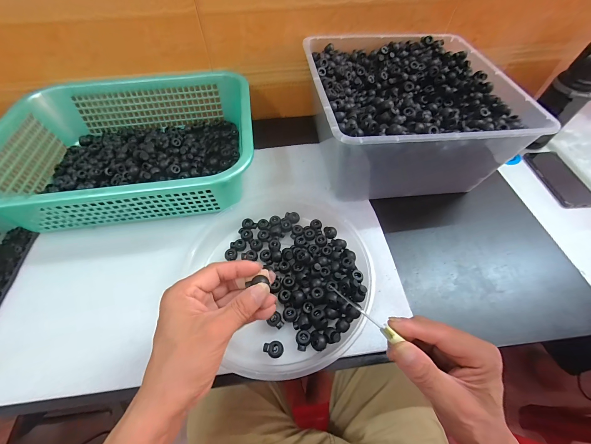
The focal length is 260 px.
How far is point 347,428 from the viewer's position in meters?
0.415

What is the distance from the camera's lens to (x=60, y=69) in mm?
485

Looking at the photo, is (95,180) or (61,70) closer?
(95,180)

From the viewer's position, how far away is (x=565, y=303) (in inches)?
13.90

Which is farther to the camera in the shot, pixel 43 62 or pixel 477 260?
pixel 43 62

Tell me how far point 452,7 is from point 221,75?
0.427 m

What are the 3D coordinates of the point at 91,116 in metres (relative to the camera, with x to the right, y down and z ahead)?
(-0.398, -0.206, 0.514)

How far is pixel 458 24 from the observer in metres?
0.487

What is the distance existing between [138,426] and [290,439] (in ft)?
0.990

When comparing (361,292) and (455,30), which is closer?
(361,292)

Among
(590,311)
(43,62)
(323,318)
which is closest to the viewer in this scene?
(323,318)

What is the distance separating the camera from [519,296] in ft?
1.166

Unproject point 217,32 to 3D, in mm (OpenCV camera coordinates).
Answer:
(-133, -323, 449)

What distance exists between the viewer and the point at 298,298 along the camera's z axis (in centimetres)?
32.0

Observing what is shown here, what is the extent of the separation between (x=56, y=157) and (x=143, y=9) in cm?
29.6

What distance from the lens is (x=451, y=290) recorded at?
1.180 feet

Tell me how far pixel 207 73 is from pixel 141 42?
11.3 centimetres

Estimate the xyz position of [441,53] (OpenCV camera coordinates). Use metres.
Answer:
(0.260, -0.301, 0.469)

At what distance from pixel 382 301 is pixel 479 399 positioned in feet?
0.461

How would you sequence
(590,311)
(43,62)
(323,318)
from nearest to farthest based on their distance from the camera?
(323,318) → (590,311) → (43,62)

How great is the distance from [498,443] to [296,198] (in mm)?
351

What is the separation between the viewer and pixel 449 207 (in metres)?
0.447

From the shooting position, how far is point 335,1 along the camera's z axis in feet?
1.439
